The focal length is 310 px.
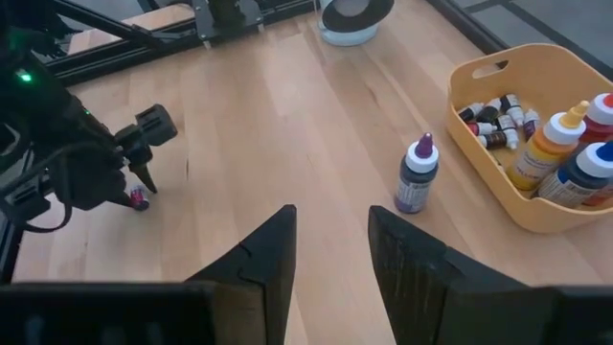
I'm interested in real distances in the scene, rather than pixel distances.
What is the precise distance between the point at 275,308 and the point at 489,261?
317 millimetres

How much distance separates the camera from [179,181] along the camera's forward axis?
0.427 metres

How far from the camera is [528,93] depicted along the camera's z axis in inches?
15.88

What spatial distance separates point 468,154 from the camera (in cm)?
37.0

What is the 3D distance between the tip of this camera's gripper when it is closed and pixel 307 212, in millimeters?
267

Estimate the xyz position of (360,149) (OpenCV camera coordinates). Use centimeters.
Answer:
(7.2, -2.9, 41.4)

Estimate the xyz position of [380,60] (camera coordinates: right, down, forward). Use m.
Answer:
(0.121, -0.179, 0.505)

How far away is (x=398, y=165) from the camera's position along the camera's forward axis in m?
0.393

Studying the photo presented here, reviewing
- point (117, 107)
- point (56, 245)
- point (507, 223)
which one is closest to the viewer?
point (507, 223)

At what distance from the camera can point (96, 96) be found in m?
0.560

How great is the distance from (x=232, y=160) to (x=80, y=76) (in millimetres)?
391

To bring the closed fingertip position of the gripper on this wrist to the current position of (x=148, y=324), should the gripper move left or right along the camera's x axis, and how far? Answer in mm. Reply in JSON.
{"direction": "left", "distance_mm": 29}

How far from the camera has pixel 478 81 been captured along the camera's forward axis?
38.8 centimetres

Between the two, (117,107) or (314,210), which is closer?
(314,210)

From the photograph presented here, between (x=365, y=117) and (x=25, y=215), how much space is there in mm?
409

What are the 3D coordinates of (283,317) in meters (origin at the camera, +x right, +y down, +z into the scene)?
(-0.006, 0.039, 0.083)

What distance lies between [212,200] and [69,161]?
6.33 inches

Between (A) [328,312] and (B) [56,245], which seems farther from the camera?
(B) [56,245]

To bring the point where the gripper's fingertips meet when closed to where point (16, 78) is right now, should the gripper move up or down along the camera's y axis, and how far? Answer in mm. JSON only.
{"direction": "up", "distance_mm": 94}

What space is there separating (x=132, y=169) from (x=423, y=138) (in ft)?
1.040

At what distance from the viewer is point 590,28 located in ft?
5.674

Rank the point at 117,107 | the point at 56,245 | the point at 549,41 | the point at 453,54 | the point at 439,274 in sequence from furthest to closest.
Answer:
the point at 549,41
the point at 117,107
the point at 453,54
the point at 56,245
the point at 439,274

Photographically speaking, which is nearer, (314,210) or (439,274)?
(439,274)

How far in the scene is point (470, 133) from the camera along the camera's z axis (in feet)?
1.126

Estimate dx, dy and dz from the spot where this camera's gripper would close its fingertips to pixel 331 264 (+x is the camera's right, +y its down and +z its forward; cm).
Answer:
(1.7, 8.2, 22.7)

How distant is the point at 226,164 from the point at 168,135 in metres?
0.101

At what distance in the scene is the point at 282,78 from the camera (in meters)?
0.515
